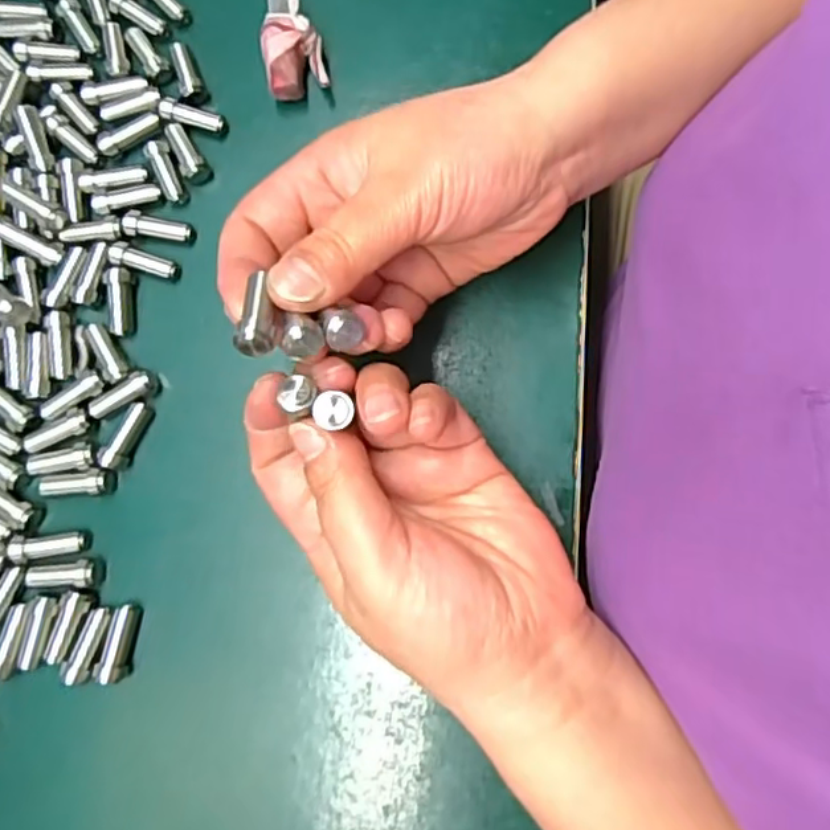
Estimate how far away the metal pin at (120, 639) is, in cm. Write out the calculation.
Edges: (132, 603), (106, 685)
Real size ≈ 3.2 cm
Apparent size = √((132 − 106)² + (685 − 603)²) = 86 px
Focal length ≈ 780 px
Distance from the camera = focal length × real size ÷ apparent size = 780 × 3.2 ÷ 86 = 29.0 cm
